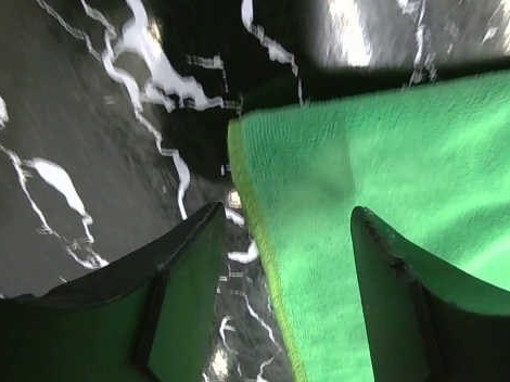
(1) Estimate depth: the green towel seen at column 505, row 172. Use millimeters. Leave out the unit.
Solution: 155
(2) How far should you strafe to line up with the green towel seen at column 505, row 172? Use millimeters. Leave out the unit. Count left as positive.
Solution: -80
